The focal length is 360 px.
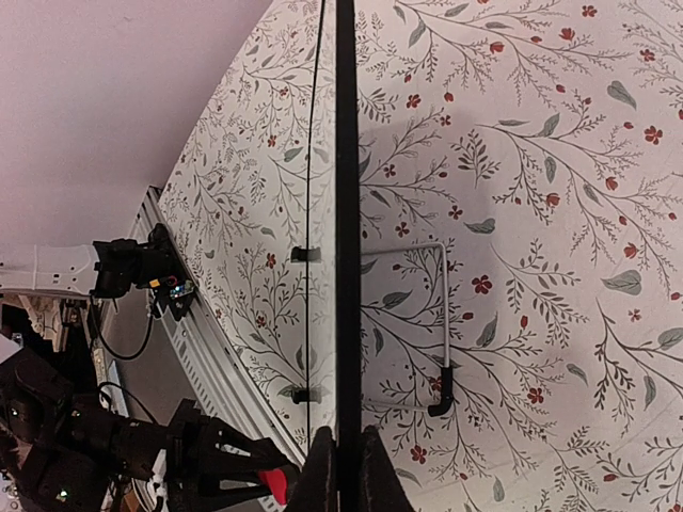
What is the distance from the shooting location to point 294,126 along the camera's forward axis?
1.472 feet

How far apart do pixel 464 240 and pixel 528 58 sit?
188 millimetres

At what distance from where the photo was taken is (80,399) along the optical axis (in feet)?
0.858

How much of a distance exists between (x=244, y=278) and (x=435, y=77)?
0.337 m

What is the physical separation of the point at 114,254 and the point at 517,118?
1.788ft

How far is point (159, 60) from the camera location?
53.7 cm

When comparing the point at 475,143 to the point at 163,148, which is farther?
the point at 163,148

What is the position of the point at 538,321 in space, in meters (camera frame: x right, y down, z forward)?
(0.156, 0.054, 0.259)

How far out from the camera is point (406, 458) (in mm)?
308

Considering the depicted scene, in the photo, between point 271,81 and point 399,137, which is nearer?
point 399,137

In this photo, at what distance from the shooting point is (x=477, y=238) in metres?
0.298

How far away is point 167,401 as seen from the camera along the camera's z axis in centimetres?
57.0

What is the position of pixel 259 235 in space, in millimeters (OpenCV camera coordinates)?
(-107, -24, 459)

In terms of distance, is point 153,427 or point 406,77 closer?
point 153,427

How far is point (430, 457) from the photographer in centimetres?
29.4

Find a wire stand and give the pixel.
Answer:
[446,320]

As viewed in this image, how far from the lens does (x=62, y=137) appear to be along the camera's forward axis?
0.513m

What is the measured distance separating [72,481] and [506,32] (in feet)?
1.822
